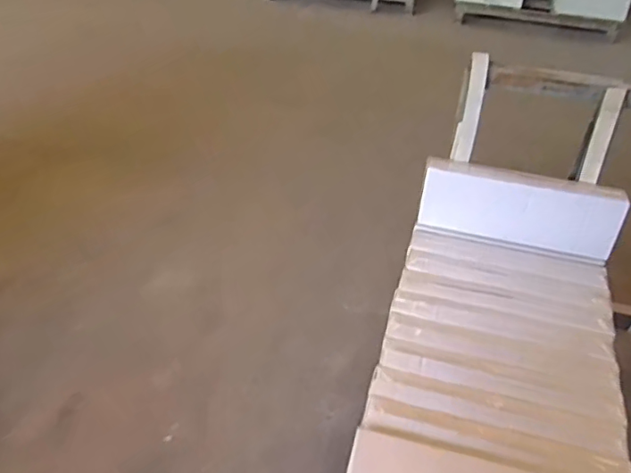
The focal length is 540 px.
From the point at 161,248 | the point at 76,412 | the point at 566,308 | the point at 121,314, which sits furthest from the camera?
the point at 161,248

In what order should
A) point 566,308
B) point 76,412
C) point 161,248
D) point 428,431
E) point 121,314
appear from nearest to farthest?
1. point 428,431
2. point 566,308
3. point 76,412
4. point 121,314
5. point 161,248

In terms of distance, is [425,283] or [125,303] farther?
[125,303]

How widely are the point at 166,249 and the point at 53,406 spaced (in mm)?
614

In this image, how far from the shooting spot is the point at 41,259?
200.5 cm

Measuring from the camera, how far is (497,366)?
3.465ft

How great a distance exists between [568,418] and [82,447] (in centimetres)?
122.6

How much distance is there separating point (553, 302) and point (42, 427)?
4.526 ft

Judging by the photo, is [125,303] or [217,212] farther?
[217,212]

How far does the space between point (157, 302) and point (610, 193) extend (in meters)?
1.343

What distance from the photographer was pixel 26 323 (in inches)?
69.75

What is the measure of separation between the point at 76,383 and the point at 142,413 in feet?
0.782

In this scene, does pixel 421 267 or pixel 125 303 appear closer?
pixel 421 267

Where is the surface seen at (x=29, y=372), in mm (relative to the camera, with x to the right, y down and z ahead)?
(-847, 404, 1635)

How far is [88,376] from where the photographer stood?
5.334ft

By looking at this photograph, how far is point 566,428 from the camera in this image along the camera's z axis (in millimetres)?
957

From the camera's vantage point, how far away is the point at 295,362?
167.5cm

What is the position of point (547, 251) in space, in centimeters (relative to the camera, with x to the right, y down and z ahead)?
(55.1, 3.5, 126.7)

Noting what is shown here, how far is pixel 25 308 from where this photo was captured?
71.69 inches

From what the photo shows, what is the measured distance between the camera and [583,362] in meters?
1.046

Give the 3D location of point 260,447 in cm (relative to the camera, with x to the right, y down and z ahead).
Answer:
(-14.6, 56.2, 144.6)

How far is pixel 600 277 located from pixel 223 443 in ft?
3.397

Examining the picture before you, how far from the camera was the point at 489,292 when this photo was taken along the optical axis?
1200 millimetres
